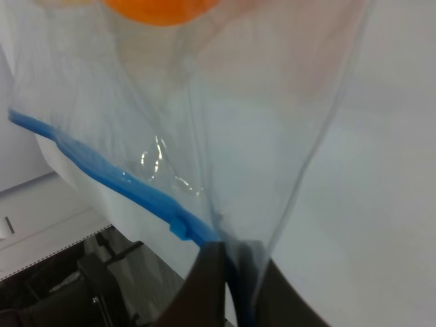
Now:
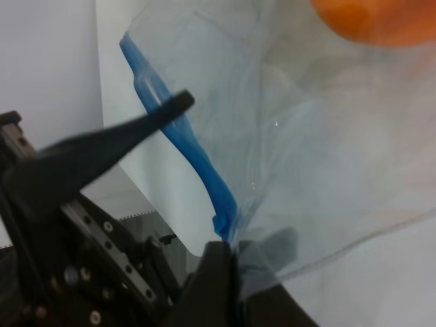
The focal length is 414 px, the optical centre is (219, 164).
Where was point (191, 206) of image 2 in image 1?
[114, 196]
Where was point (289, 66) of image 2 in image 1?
[124, 34]
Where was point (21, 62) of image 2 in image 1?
out of view
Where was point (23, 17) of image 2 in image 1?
out of view
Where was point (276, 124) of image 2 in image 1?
[135, 94]
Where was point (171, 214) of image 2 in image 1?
[105, 210]
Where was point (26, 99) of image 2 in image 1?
out of view
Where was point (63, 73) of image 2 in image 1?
out of view
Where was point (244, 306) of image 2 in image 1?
on the gripper
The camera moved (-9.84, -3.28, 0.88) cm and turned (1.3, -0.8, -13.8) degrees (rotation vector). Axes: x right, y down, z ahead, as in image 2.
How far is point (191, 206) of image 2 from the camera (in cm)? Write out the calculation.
Match in image 1: (114, 196)
Lens distortion: small
Corrected for the turn = (114, 196) rotated by (-1.3, 0.8, 13.8) degrees = (114, 180)
Shift in x = 114 − 191 = -77 px
Pixels from centre = 114 − 219 = -105 px
Depth = (focal length × move right − pixels from centre × move ahead) ÷ shift = (414 × (-9.84) − (-105) × 0.88) ÷ (-77) = (-4073.76 − (-92.4)) ÷ (-77) = -3981.36 ÷ (-77) = 51.7 cm
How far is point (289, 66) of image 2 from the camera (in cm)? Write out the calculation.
Match in image 1: (124, 34)
Lens distortion: small
Corrected for the turn = (124, 34) rotated by (-1.3, 0.8, 13.8) degrees = (163, 27)
Shift in x = 163 − 289 = -126 px
Pixels from centre = 163 − 219 = -56 px
Depth = (focal length × move right − pixels from centre × move ahead) ÷ shift = (414 × (-9.84) − (-56) × 0.88) ÷ (-126) = (-4073.76 − (-49.28)) ÷ (-126) = -4024.48 ÷ (-126) = 31.9 cm
